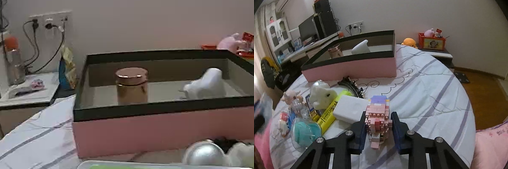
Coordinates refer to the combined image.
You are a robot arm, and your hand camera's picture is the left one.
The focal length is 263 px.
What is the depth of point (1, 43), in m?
1.17
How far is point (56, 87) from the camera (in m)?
1.23
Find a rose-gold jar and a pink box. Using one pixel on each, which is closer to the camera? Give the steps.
Rose-gold jar: pixel (131, 86), depth ≈ 36.2 cm
Pink box: pixel (182, 130), depth ≈ 29.6 cm
Depths: 29.6 < 36.2
Closer: pink box
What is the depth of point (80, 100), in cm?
31.2
